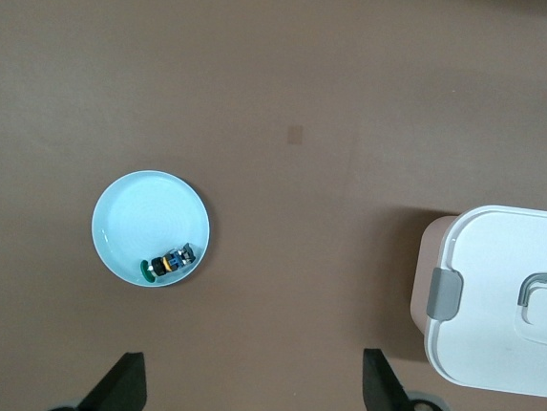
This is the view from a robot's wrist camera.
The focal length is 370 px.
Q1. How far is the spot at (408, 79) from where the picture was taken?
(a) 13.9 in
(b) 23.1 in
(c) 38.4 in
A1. (b)

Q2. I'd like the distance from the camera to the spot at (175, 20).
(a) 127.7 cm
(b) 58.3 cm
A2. (b)

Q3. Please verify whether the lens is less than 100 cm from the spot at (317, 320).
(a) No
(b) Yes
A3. (b)

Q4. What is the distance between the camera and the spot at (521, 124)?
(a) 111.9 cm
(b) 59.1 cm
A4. (b)

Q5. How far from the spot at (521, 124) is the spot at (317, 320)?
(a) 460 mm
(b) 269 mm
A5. (a)

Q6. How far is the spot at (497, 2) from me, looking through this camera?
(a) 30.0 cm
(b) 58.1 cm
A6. (b)

